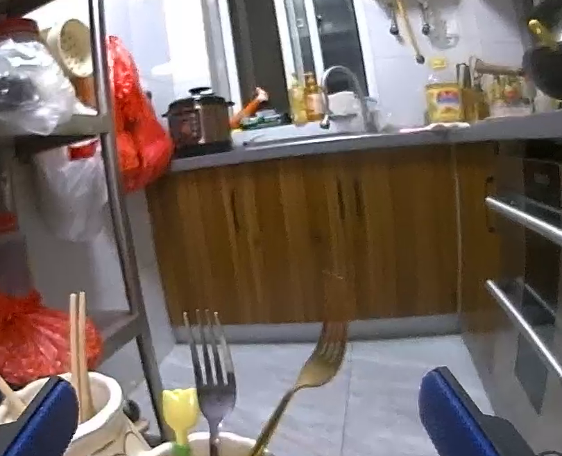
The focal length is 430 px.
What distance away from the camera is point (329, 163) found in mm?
1535

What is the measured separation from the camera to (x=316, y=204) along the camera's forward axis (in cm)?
157.2

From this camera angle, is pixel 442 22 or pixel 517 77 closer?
pixel 517 77

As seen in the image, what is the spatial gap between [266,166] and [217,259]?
1.372 ft

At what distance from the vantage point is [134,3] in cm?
168.5

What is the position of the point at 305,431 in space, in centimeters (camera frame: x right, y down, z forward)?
(7.8, 57.9, 112.6)

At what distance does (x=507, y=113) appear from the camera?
1.466 metres

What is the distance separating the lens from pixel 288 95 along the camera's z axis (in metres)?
2.143

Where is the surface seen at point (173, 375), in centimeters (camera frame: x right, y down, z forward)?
(-41.0, 56.5, 153.2)

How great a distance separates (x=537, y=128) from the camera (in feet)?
2.068

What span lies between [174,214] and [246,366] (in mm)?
664

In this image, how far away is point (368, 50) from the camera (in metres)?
1.967

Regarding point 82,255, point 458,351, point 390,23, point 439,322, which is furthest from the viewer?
point 390,23

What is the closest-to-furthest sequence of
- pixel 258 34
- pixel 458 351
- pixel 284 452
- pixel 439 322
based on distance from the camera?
pixel 284 452
pixel 458 351
pixel 439 322
pixel 258 34

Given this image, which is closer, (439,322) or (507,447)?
(507,447)

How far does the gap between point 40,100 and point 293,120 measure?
1.653 metres

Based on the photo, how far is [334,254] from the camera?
1595 mm

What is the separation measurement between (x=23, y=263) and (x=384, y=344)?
130.5cm

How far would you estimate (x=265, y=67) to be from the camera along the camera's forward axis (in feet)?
7.182

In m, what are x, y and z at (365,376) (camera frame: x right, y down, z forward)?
(0.297, 0.504, 1.385)

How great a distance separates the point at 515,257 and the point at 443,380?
0.931m

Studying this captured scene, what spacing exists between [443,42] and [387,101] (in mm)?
424

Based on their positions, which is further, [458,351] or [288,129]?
[288,129]
